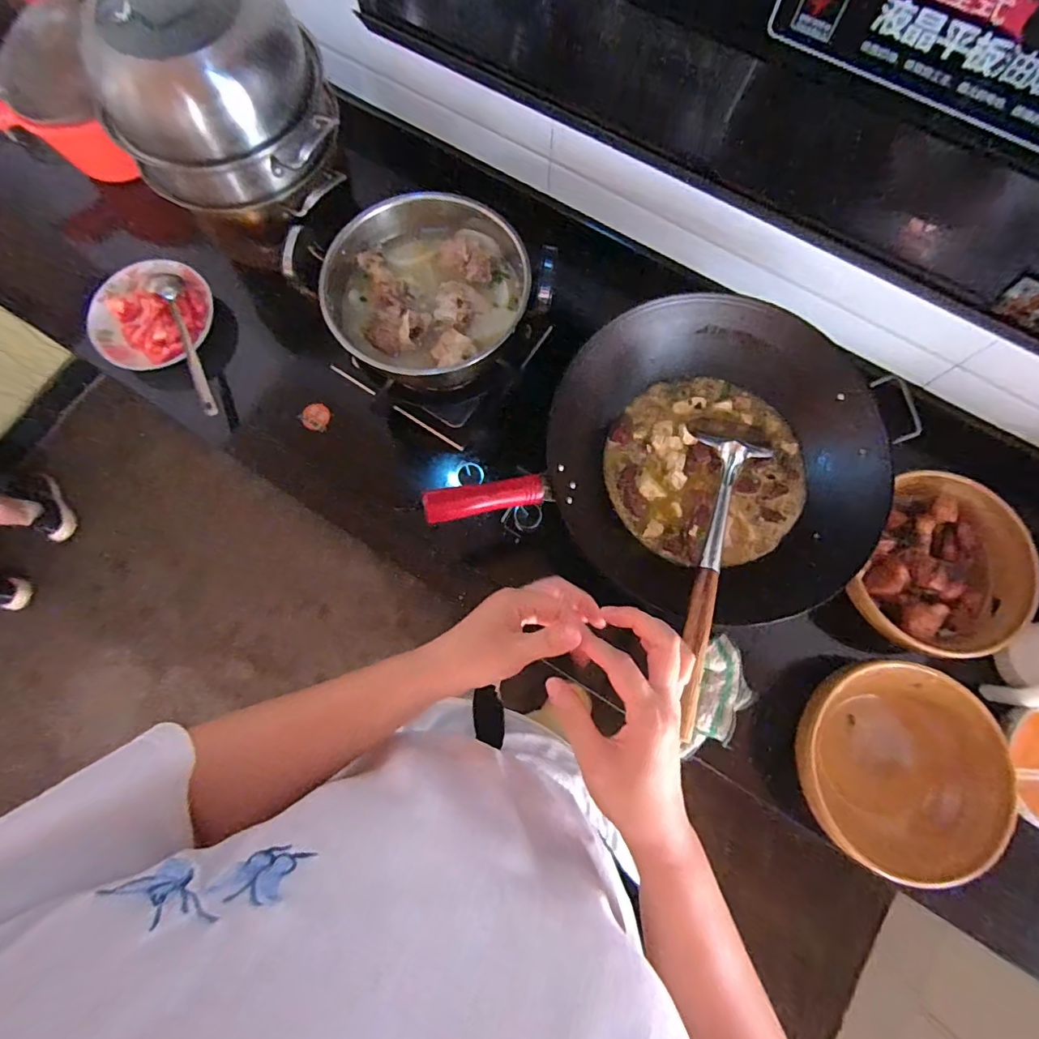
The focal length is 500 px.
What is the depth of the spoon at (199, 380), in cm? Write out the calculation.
Edge pixels: (163, 273), (205, 413)
Real span across the line of sight ≈ 21.1 cm
Span in pixels = √((205 − 163)² + (413 − 273)²) = 146 px
Distance from the camera = focal length × real span / span in pixels = 500 × 21.1 / 146 = 72.3 cm
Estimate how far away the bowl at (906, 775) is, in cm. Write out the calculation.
Edge pixels: (905, 661), (905, 887)
Real span across the line of sight ≈ 26.6 cm
Span in pixels = 887 − 661 = 226 px
Distance from the camera = focal length × real span / span in pixels = 500 × 26.6 / 226 = 58.8 cm
